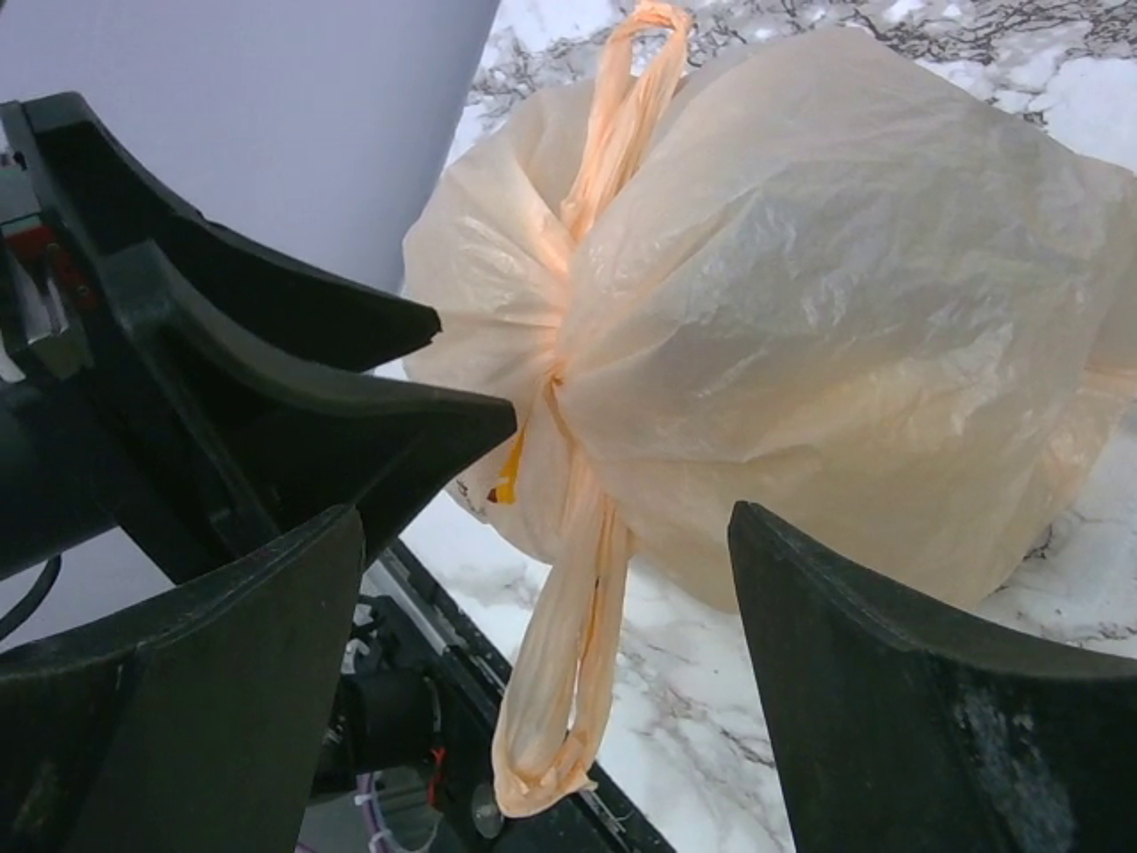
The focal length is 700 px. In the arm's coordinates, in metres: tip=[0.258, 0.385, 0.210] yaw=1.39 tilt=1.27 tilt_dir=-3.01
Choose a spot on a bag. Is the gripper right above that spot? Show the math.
Bag: at (803, 283)
Going straight down, the gripper lands at: (896, 565)
Error right in the picture ~ 0.038 m (measured parallel to the ground, though from here the point appears left of the landing spot)
Error up in the picture ~ 0.062 m
Picture right, in the arm's axes = (cos(yaw), sin(yaw)) = (cos(1.39), sin(1.39)) = (0.180, 0.984)
Picture up, in the arm's axes = (-sin(yaw), cos(yaw)) = (-0.984, 0.180)
Move = error right * picture right + error up * picture up = 0.038 * (0.180, 0.984) + 0.062 * (-0.984, 0.180) = (-0.054, 0.049) m
Goal = tip + move = (0.258, 0.385) + (-0.054, 0.049) = (0.204, 0.434) m
Length of the move = sqrt((-0.054)**2 + 0.049**2) = 0.073 m
Lined up (within 0.02 m)? 0.073 >= 0.02, so no
